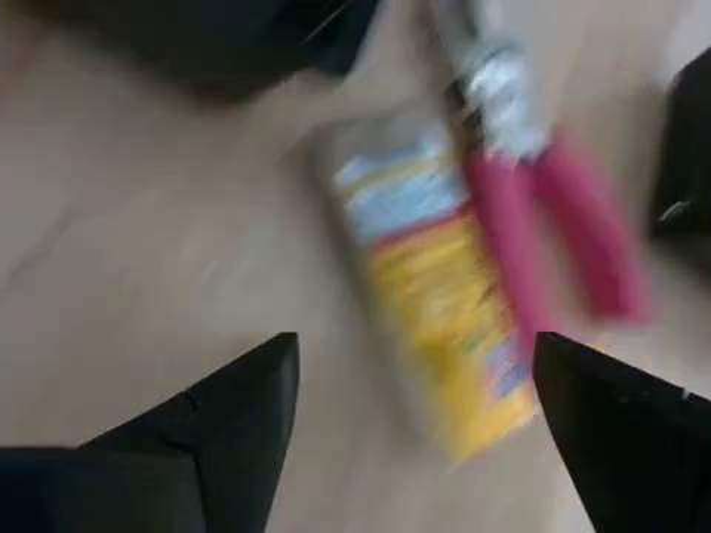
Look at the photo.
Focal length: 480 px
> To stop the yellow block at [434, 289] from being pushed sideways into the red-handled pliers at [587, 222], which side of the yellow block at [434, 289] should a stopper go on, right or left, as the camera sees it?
right
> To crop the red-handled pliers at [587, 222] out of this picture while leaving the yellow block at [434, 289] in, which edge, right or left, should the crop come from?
right
